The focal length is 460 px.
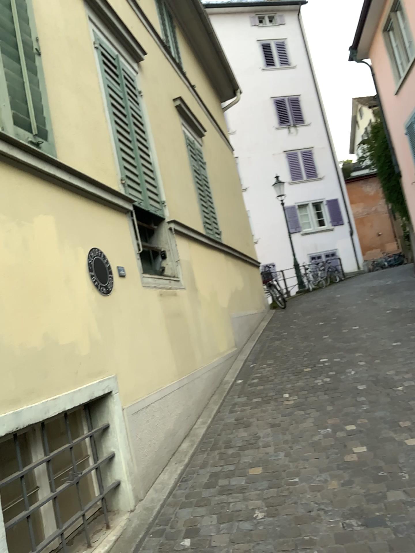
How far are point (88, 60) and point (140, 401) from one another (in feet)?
9.42

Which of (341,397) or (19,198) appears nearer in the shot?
(19,198)

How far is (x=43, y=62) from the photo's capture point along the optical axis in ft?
10.3

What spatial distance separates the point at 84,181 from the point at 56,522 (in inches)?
84.3

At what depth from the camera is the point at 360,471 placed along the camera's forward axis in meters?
2.83

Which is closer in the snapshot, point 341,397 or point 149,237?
point 341,397

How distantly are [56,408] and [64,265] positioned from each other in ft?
2.87

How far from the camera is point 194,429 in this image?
160 inches

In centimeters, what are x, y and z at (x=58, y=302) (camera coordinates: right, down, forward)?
(-86, 16, 266)

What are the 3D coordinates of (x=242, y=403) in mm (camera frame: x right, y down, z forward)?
(333, 1272, 4555)

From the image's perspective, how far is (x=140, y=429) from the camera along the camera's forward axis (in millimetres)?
3201

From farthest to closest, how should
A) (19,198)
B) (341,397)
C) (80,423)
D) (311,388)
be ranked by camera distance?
(311,388) > (341,397) > (80,423) > (19,198)

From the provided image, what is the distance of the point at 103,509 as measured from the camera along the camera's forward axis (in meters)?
2.77

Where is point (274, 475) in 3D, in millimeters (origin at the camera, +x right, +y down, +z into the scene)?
(429, 1299, 2998)

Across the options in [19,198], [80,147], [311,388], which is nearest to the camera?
[19,198]

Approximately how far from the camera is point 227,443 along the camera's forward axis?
3670 mm

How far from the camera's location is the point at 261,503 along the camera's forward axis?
2.71 m

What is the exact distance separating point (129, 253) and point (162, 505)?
1.92 meters

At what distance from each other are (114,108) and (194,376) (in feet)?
8.82

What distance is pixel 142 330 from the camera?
3.68m

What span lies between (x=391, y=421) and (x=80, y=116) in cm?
330

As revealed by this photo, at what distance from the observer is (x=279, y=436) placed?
11.8 feet

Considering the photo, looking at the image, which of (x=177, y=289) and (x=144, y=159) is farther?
(x=144, y=159)
